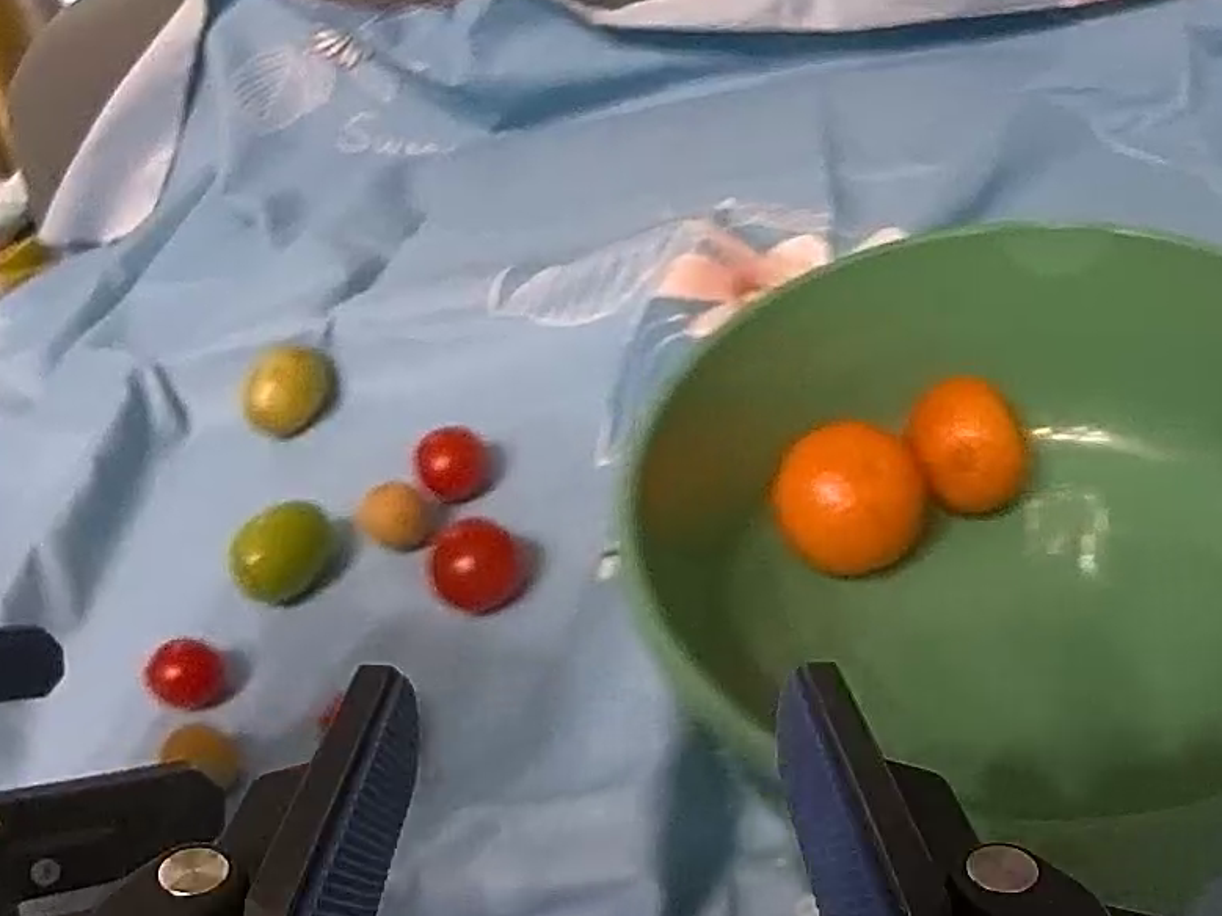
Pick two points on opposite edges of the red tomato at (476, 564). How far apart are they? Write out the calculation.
Real size ≈ 3.1 cm
Edges: (476, 518), (476, 614)
Size in pixels = 614 − 518 = 96 px
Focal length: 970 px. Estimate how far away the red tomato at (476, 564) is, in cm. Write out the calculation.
Depth = focal length × real size ÷ size in pixels = 970 × 3.1 ÷ 96 = 31.3 cm
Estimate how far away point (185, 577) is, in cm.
36.8
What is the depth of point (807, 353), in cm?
28.2
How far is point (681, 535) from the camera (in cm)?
24.5
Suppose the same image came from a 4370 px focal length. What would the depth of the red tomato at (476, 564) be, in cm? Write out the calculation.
Depth = focal length × real size ÷ size in pixels = 4370 × 3.1 ÷ 96 = 141.1 cm
